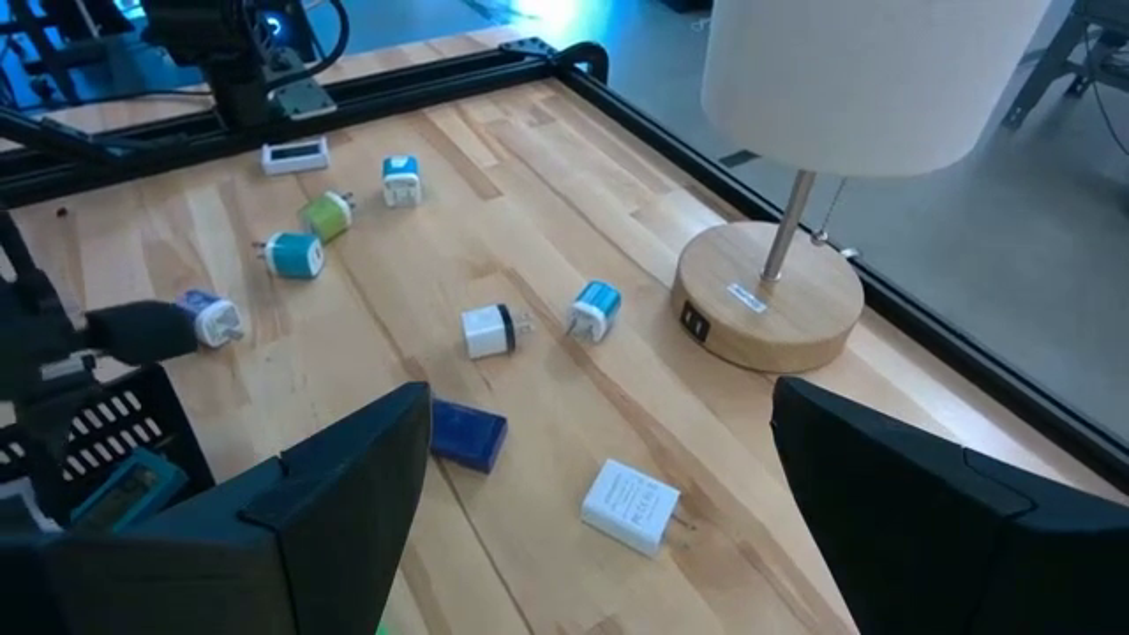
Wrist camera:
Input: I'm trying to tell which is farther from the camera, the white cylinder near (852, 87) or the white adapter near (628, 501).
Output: The white adapter
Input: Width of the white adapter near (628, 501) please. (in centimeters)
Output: Roughly 5 centimeters
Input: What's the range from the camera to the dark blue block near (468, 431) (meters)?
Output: Roughly 0.36 meters
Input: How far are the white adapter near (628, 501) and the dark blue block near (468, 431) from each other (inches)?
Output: Roughly 4 inches
